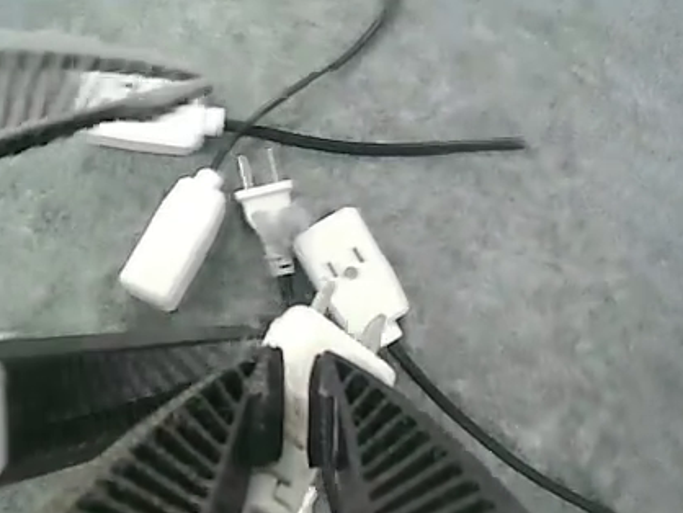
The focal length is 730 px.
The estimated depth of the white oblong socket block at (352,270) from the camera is 29.3 cm.
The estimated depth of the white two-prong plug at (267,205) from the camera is 30.7 cm.
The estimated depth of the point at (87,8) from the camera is 31.5 cm.
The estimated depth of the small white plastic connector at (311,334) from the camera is 13.6 cm.
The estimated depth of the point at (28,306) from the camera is 29.7 cm.
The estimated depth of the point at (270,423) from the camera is 11.7 cm.
